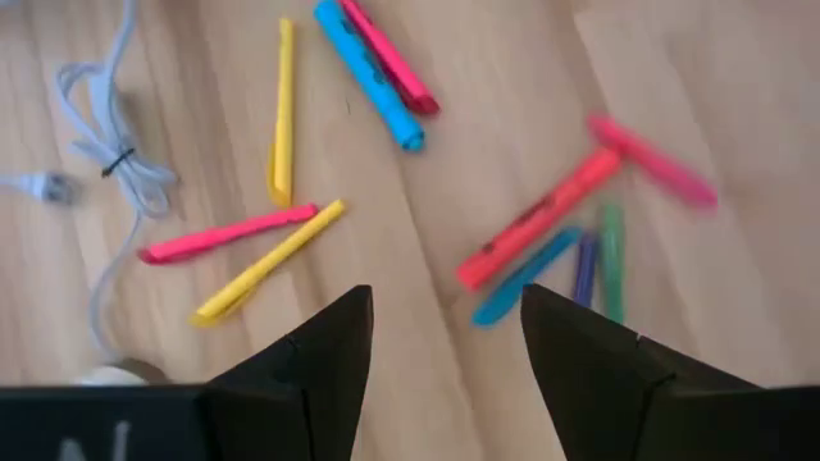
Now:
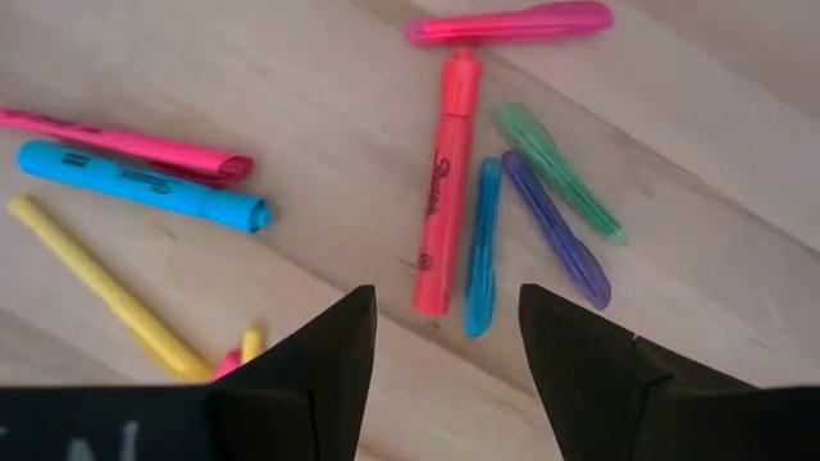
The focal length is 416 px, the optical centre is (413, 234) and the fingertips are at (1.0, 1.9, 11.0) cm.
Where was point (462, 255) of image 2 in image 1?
[511, 266]
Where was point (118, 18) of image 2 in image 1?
out of view
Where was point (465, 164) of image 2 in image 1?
[561, 214]
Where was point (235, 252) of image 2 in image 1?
[376, 151]
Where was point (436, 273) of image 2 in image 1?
[489, 260]
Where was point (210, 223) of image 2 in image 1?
[380, 122]
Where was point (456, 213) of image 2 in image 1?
[533, 236]
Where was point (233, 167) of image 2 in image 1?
[426, 103]
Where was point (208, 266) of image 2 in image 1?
[351, 145]
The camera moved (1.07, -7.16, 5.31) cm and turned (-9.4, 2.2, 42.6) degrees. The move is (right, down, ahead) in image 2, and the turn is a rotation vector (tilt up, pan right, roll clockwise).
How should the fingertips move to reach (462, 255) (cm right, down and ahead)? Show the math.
Match in image 1: (511, 266)
Lens distortion: small
With the camera's turn undone = (511, 266) rotated by (9.4, -2.2, -42.6) degrees = (468, 134)
Shift in y = 134 - 255 = -121 px
Pixels from centre = 134 - 234 = -100 px
Depth = (focal length * move down - pixels from centre * move ahead) / shift = (416 * (-7.16) - (-100) * 5.31) / (-121) = (-2978.56 - (-531)) / (-121) = -2447.56 / (-121) = 20.2 cm
Right of the camera = (x - centre x) * depth / focal length = (462 - 413) * 20.2 / 416 = 2.4 cm
Down from the camera = (y - centre y) * depth / focal length = (255 - 234) * 20.2 / 416 = 1.0 cm
From the fingertips = (right, down, depth) - fingertips = (2.4, 1.0, 20.2) - (1.0, 1.9, 11.0) = (1.4, -0.9, 9.2) cm
Would the fingertips close on that exact spot? no
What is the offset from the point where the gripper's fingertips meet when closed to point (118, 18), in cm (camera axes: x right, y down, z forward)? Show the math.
Match in image 1: out of view, so can't triangulate
Depth ~ 19.7 cm
Right of the camera ~ -14.2 cm
Down from the camera ~ -10.4 cm
From the fingertips = (right, down, depth) - fingertips = (-14.2, -10.4, 19.7) - (1.0, 1.9, 11.0) = (-15.2, -12.3, 8.7) cm
Would the fingertips close on that exact spot? no
